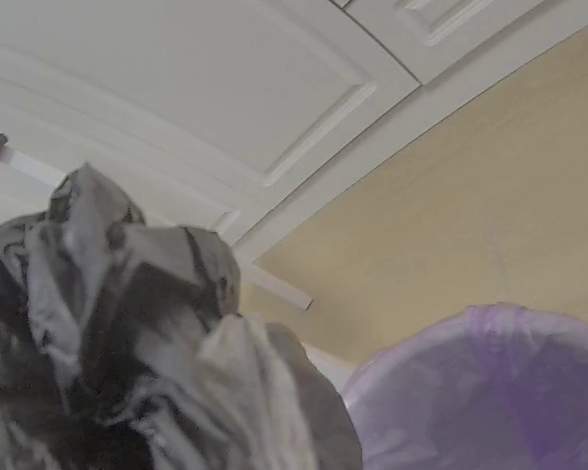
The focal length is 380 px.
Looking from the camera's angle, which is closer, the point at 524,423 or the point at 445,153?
the point at 524,423

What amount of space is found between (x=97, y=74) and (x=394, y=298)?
61.9 centimetres

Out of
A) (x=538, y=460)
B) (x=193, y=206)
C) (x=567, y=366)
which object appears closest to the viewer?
(x=567, y=366)

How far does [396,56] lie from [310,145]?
0.734 ft

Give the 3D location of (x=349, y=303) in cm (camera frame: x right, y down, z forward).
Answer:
(9.7, 11.5, 64.8)

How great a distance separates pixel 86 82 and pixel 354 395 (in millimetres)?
686

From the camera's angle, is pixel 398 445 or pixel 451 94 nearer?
pixel 398 445

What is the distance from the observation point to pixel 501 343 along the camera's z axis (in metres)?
0.17

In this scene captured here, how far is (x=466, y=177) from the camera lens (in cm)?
58.1

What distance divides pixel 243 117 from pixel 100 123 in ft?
0.90

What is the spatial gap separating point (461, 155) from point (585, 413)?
0.53 metres

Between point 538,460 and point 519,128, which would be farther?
point 519,128

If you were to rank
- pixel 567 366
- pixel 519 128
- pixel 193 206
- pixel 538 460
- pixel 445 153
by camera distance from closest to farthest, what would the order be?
1. pixel 567 366
2. pixel 538 460
3. pixel 519 128
4. pixel 445 153
5. pixel 193 206

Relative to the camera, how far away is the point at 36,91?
62.4 centimetres

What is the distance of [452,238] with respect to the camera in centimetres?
54.3

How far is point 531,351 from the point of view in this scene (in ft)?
0.52

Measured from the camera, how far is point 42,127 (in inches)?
26.98

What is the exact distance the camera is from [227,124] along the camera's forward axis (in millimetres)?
709

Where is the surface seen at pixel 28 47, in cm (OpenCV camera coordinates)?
(-43.1, -35.4, 56.0)

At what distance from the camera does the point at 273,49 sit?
0.60 metres

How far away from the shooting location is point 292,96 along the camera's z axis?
666 mm

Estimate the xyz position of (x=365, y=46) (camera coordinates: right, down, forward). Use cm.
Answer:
(11.1, -29.5, 59.3)

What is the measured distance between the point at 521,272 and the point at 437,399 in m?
0.30
